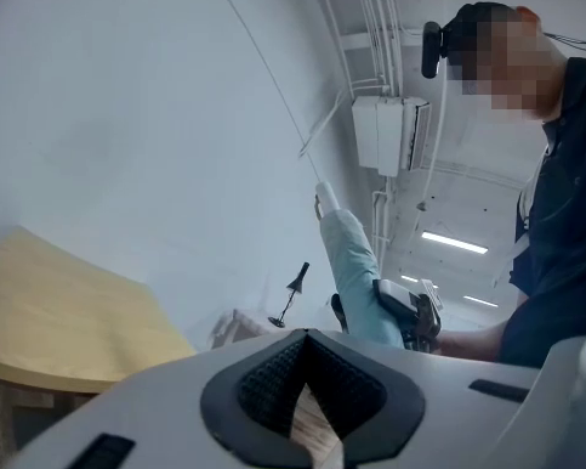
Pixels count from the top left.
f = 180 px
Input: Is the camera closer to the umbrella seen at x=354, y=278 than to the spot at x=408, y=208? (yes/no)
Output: Yes
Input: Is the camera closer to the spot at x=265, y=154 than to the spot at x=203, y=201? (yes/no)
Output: No
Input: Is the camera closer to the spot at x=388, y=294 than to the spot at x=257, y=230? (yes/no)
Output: Yes
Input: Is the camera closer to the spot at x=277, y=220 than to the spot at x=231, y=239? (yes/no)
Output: No
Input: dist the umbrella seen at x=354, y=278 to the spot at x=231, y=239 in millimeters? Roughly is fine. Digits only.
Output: 1004
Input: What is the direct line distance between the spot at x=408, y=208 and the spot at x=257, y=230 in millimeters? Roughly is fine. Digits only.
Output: 3757
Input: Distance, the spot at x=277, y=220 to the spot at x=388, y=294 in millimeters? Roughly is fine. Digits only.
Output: 1285
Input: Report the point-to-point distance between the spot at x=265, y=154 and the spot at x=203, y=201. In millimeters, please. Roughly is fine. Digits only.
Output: 516
